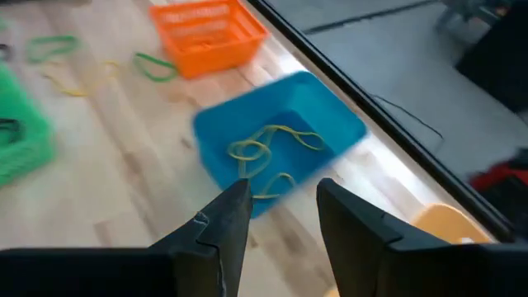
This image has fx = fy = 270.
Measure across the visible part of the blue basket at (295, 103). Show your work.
Actual span ≈ 13.1 cm
Opposite edges: (261, 87), (299, 183)
Apparent span = √((299 - 261)² + (183 - 87)²) = 103 px
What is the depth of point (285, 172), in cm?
34.6
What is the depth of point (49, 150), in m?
0.28
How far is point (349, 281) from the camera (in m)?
0.08
